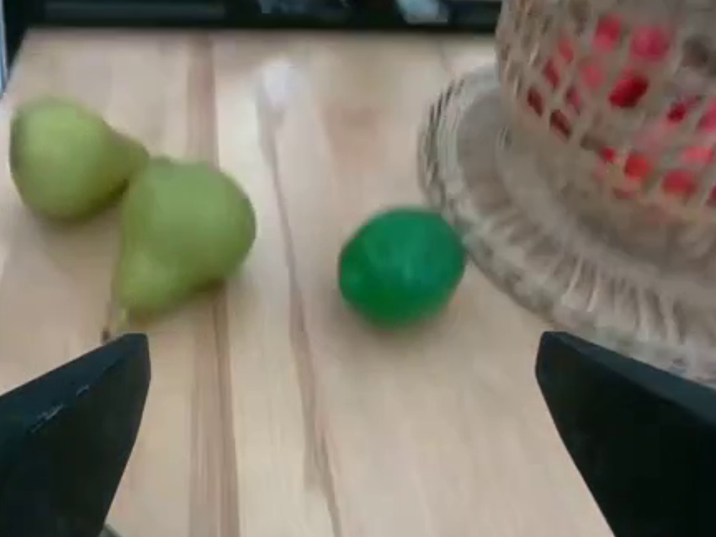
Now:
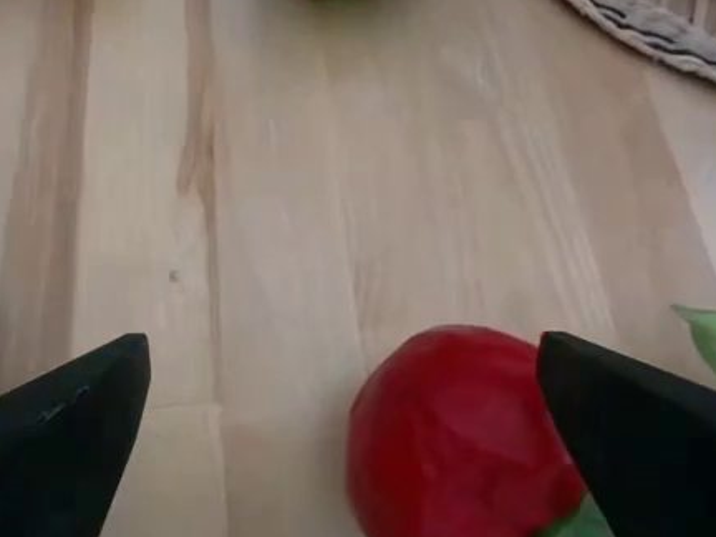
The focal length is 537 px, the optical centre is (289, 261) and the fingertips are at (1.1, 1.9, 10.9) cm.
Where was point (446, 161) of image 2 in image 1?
[491, 448]
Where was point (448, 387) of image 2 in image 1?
out of view
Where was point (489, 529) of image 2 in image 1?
out of view
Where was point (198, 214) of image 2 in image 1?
[323, 505]
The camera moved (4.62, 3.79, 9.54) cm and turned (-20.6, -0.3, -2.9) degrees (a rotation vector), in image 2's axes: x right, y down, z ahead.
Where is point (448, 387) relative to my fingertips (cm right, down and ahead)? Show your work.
In image 1: out of view, so can't triangulate
Depth by eye ≈ 12.3 cm
Right of the camera = (x - centre x) · depth / focal length = (448 - 289) · 12.3 / 537 = 3.6 cm
Down from the camera = (y - centre y) · depth / focal length = (387 - 261) · 12.3 / 537 = 2.9 cm
From the fingertips = (right, down, depth) - fingertips = (3.6, 2.9, 12.3) - (1.1, 1.9, 10.9) = (2.5, 1.0, 1.4) cm
Between the fingers? maybe
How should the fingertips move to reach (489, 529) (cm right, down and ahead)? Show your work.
In image 1: out of view, so can't triangulate
Depth by eye ≈ 11.1 cm
Right of the camera = (x - centre x) · depth / focal length = (489 - 289) · 11.1 / 537 = 4.1 cm
Down from the camera = (y - centre y) · depth / focal length = (529 - 261) · 11.1 / 537 = 5.5 cm
From the fingertips = (right, down, depth) - fingertips = (4.1, 5.5, 11.1) - (1.1, 1.9, 10.9) = (3.0, 3.6, 0.2) cm
Between the fingers? no
